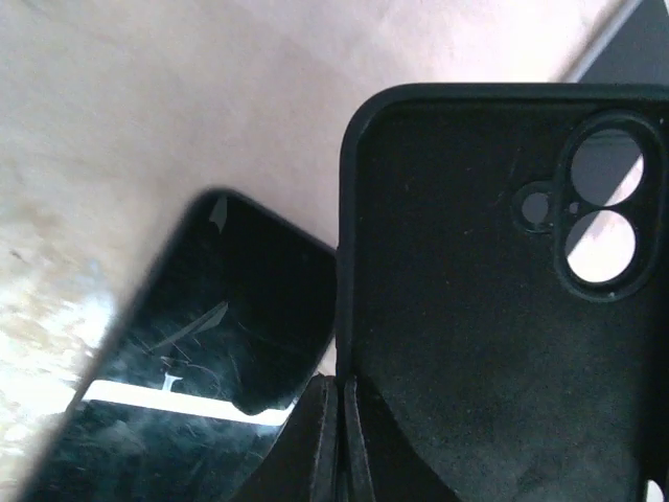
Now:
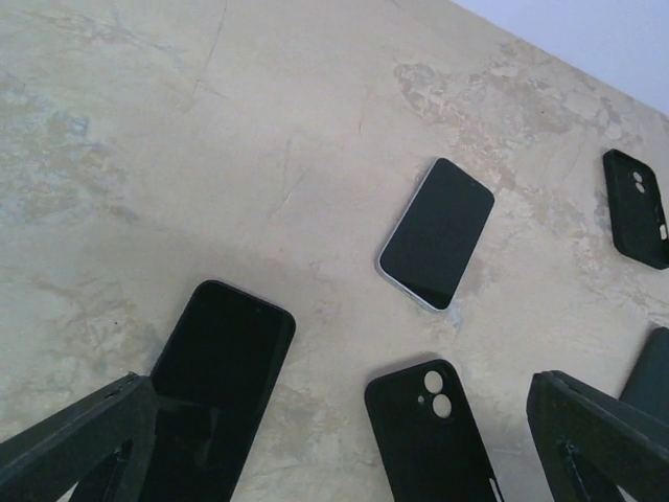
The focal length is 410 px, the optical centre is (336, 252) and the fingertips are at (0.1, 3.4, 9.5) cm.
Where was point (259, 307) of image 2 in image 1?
[306, 252]
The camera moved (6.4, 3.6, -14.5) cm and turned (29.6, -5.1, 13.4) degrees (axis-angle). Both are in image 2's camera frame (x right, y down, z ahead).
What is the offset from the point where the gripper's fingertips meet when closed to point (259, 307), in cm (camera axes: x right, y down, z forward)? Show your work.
In image 1: (306, 252)
Lens distortion: small
Without the rotation = (306, 252) rotated by (-29.6, 5.1, -13.4) degrees = (370, 486)
Disparity in y = 486 - 307 = 179 px
Pixels from centre = 486 - 252 = 234 px
Depth = (focal length × move down - pixels from centre × move ahead) / disparity = (410 × 3.6 - 234 × (-14.5)) / 179 = (1476 - (-3393)) / 179 = 4869 / 179 = 27.2 cm
Right of the camera = (x - centre x) × depth / focal length = (259 - 336) × 27.2 / 410 = -5.1 cm
Down from the camera = (y - centre y) × depth / focal length = (307 - 252) × 27.2 / 410 = 3.6 cm
Offset = (right, down, depth) - fingertips = (-5.1, 3.6, 27.2) - (0.1, 3.4, 9.5) = (-5.2, 0.2, 17.7) cm
If I closed now, would that point be between the fingertips? no
